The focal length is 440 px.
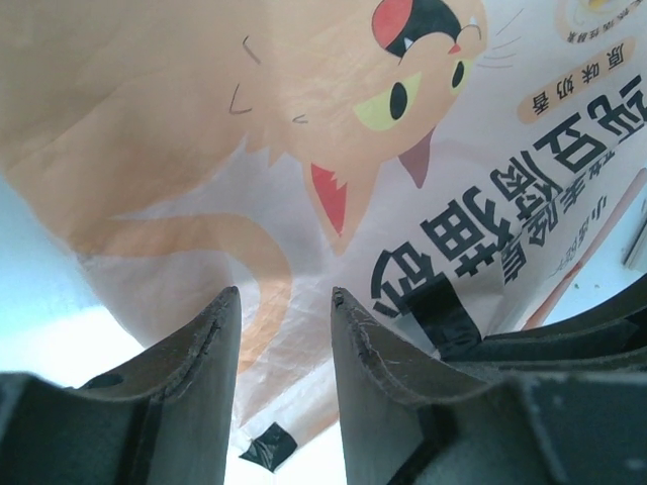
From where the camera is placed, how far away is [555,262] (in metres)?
0.194

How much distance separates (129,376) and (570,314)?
294mm

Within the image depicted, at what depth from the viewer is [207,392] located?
0.084 metres

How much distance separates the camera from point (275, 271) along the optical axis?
0.530ft

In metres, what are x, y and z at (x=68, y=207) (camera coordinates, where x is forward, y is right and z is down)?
(0.123, -0.076, -0.010)

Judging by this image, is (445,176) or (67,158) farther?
(445,176)

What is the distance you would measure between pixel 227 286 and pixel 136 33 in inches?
3.17

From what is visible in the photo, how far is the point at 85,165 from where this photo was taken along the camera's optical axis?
0.121m

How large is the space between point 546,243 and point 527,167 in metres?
0.034

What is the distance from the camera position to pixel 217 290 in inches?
6.03

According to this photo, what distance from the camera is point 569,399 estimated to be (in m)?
0.034

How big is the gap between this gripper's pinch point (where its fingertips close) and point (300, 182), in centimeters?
4.0

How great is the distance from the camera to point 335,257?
0.168 meters

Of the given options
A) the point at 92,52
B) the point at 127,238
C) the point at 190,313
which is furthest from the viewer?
the point at 190,313

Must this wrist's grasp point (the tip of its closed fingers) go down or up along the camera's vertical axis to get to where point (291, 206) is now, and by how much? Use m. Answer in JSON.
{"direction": "up", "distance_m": 0.031}

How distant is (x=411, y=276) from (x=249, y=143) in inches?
3.13

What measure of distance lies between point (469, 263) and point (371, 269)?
39 mm

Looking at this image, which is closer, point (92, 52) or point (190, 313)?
point (92, 52)

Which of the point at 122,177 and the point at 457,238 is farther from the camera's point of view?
the point at 457,238

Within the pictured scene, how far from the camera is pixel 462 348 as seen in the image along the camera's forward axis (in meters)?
0.173

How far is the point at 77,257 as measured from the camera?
0.130 meters

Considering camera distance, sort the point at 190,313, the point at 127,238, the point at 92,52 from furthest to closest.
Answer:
1. the point at 190,313
2. the point at 127,238
3. the point at 92,52

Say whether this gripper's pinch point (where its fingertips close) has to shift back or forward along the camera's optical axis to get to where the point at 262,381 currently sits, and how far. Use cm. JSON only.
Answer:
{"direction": "forward", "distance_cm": 3.2}

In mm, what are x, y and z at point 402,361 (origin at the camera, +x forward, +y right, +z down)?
(85, 15, 23)

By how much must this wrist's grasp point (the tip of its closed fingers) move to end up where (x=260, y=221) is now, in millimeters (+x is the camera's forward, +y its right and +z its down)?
(3, -9, -26)

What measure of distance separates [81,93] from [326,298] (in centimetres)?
11.0

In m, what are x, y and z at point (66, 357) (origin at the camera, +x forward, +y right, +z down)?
(0.142, -0.089, 0.040)
